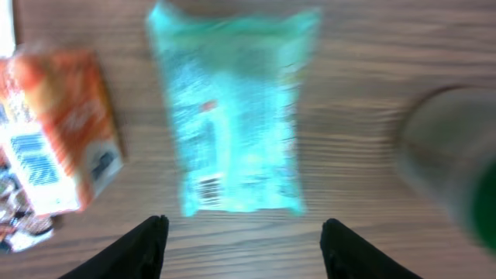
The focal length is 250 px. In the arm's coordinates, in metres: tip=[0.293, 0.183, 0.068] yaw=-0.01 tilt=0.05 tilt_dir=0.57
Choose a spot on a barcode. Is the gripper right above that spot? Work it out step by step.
Barcode: at (32, 150)
Spot straight below the gripper: (242, 160)
Offset right in the image ~ -0.091 m
Offset up in the image ~ 0.021 m
Image right, in the arm's axes = (cos(yaw), sin(yaw)) = (cos(-0.01), sin(-0.01)) = (1.000, -0.010)
Image up, in the arm's axes = (-sin(yaw), cos(yaw)) = (0.010, 1.000)
Move = offset right * image right + offset up * image up = -0.091 * (1.000, -0.010) + 0.021 * (0.010, 1.000) = (-0.091, 0.022) m
Goal = tip + move = (0.293, 0.183) + (-0.091, 0.022) = (0.202, 0.205) m
Distance to move = sqrt((-0.091)**2 + 0.022**2) = 0.094 m
Lined up (within 0.02 m)? 0.094 >= 0.02, so no
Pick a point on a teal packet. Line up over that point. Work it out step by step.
Teal packet: at (233, 60)
Spot straight below the gripper: (242, 160)
Offset right in the image ~ -0.004 m
Offset up in the image ~ 0.056 m
Image right, in the arm's axes = (cos(yaw), sin(yaw)) = (cos(-0.01), sin(-0.01)) = (1.000, -0.010)
Image up, in the arm's axes = (-sin(yaw), cos(yaw)) = (0.010, 1.000)
Move = offset right * image right + offset up * image up = -0.004 * (1.000, -0.010) + 0.056 * (0.010, 1.000) = (-0.003, 0.056) m
Goal = tip + move = (0.293, 0.183) + (-0.003, 0.056) = (0.290, 0.239) m
Distance to move = sqrt((-0.003)**2 + 0.056**2) = 0.056 m
Already lined up (within 0.02 m)? 0.056 >= 0.02, so no
